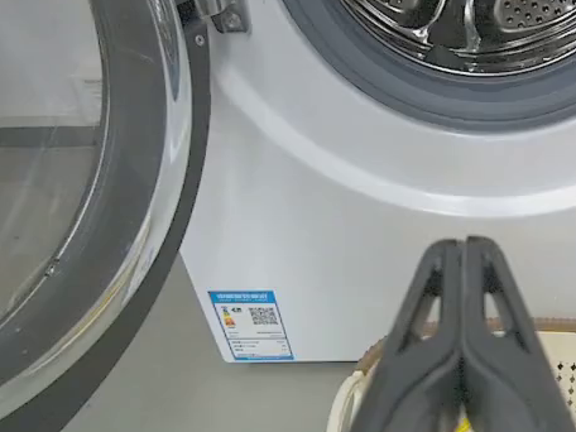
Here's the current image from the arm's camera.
Subtracting the depth of the spot at (402, 81) from that of the spot at (115, 378) gives 310 mm.
distance from the spot at (115, 378) to the spot at (174, 413) is roughly 104 mm
The spot at (406, 178) lies at roughly 557 mm from the camera.
From the viewpoint of this photo, the spot at (329, 133) is 552 mm away.
Along the camera's viewing axis, the spot at (105, 76) is 400 mm out.
